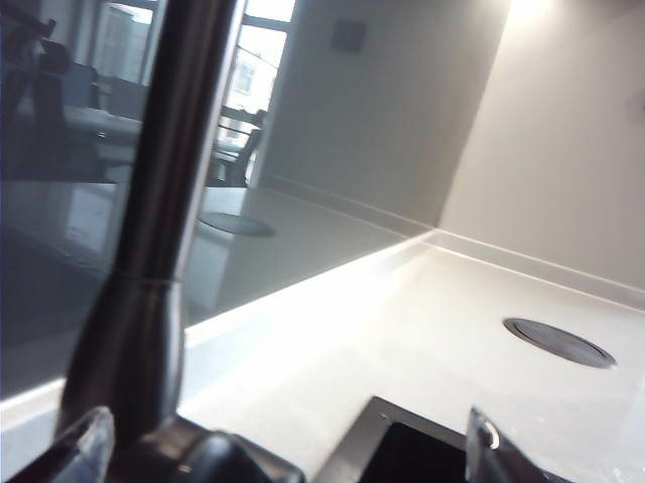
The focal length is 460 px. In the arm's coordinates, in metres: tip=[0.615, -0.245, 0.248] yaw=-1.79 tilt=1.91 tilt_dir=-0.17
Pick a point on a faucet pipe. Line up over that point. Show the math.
Faucet pipe: at (166, 201)
Going straight down, the gripper lands: below the image
Offset right in the image ≈ -0.050 m
Offset up in the image ≈ 0.060 m
Image right, in the arm's axes = (cos(yaw), sin(yaw)) = (cos(-1.79), sin(-1.79)) = (-0.217, -0.976)
Image up, in the arm's axes = (-sin(yaw), cos(yaw)) = (0.976, -0.217)
Move = offset right * image right + offset up * image up = -0.050 * (-0.217, -0.976) + 0.060 * (0.976, -0.217) = (0.069, 0.036) m
New position = tip + move = (0.615, -0.245) + (0.069, 0.036) = (0.684, -0.209) m
Length of the move = sqrt(0.069^2 + 0.036^2) = 0.078 m
Lined up before moving (within 0.02 m)? 0.078 >= 0.02, so no
